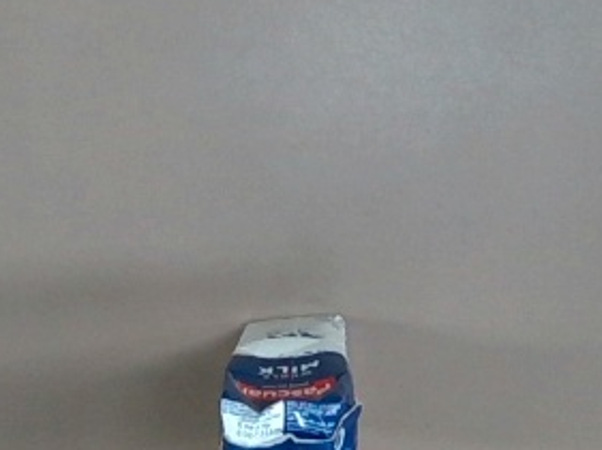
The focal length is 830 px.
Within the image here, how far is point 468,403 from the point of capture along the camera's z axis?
62.2 cm

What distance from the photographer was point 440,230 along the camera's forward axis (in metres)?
0.61

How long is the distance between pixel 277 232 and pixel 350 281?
6.5cm

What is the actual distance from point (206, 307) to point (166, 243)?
0.06 meters

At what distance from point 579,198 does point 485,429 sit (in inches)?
7.28

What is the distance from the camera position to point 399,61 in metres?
0.59

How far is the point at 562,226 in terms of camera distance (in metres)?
0.61

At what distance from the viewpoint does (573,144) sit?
60.4 cm

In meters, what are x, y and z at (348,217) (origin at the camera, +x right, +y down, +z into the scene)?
(0.034, -0.005, 0.606)

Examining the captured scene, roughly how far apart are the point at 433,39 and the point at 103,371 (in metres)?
0.34

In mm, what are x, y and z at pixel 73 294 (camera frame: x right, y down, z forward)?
(-168, 52, 608)

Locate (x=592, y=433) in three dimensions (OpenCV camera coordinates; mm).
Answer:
(218, 157, 626)

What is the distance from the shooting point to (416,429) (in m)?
0.62

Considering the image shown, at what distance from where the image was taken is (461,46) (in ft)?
1.95

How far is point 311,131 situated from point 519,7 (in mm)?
171

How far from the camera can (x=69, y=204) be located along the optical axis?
60.1 centimetres

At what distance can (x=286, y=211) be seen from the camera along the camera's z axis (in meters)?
0.60

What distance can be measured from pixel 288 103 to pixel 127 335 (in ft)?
0.68
